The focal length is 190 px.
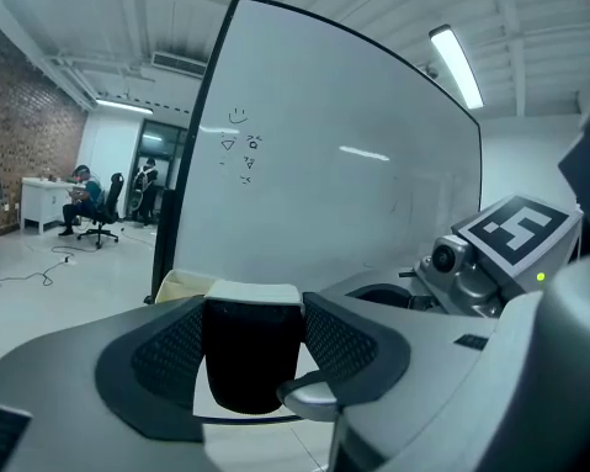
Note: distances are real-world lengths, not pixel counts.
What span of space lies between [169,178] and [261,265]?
3.564m

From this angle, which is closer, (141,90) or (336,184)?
(336,184)

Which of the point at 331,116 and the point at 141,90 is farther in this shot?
the point at 141,90

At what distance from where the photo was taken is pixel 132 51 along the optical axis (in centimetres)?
110.4

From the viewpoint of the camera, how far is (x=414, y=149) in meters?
0.500

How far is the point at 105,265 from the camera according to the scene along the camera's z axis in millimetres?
1614

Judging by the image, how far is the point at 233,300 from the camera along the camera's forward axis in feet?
0.327

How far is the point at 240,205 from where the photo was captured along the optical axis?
0.363 meters

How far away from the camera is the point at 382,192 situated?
1.575 ft

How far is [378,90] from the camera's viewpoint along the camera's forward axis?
0.421 meters

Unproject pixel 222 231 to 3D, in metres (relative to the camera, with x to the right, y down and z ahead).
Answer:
(-0.148, -0.007, 0.362)

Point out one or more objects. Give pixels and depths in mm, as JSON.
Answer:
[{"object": "eraser", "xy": [253, 344], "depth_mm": 95}]

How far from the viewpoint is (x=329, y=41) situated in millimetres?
343

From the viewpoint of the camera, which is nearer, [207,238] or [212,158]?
[212,158]

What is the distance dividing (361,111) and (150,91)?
380.5 cm

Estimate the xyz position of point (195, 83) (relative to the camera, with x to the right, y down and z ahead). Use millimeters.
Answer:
(-1358, -2155, 1827)

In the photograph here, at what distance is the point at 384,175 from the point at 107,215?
3.559 m

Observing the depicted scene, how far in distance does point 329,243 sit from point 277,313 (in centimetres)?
36.3
